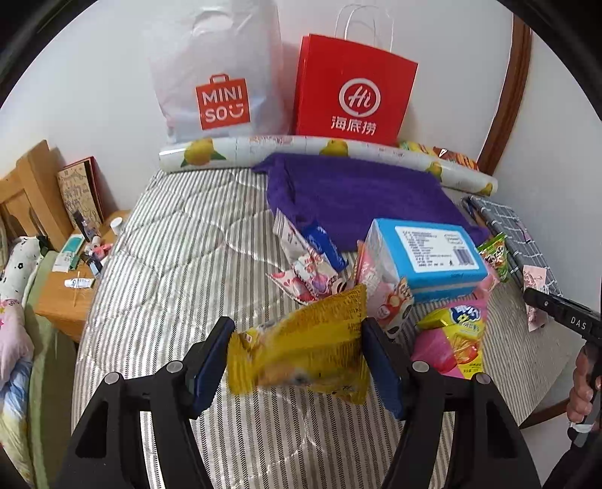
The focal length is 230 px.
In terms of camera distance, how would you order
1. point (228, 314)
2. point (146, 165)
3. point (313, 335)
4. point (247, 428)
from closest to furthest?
point (313, 335) < point (247, 428) < point (228, 314) < point (146, 165)

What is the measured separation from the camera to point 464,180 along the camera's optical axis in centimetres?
45.9

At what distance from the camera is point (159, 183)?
14.12 inches

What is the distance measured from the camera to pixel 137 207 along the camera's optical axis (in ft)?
1.015

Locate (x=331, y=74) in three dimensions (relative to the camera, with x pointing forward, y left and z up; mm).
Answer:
(313, -62, 337)

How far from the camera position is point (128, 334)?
18.5 cm

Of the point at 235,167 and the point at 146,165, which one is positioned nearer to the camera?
the point at 235,167

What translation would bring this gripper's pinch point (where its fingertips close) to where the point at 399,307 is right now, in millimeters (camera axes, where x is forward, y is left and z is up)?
(35, -79, -1)

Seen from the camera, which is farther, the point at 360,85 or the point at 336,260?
the point at 360,85

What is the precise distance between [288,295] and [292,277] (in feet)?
0.088

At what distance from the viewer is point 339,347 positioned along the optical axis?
3.93 inches

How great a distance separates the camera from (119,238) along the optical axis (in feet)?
0.873

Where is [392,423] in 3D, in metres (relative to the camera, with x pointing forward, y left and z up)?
(0.162, -0.088, -0.149)

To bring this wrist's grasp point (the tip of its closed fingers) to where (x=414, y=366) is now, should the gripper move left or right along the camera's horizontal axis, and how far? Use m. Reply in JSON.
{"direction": "right", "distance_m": 0.042}

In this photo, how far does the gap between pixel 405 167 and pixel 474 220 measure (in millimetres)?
207

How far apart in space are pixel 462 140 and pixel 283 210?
0.710 metres

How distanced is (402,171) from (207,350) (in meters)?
0.482

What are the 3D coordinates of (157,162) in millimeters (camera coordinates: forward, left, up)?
(492, 370, 264)

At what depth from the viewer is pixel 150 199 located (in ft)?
1.069

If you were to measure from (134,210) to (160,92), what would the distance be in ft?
0.728

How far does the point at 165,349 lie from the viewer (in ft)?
0.605

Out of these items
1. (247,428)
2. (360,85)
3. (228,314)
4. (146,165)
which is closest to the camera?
(247,428)

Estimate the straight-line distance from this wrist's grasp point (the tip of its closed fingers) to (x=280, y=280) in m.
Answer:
0.102

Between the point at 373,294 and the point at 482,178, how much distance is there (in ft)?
1.978

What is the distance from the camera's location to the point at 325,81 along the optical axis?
0.325m

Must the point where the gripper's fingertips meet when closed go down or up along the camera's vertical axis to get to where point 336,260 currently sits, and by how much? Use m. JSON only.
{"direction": "up", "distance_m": 0.036}
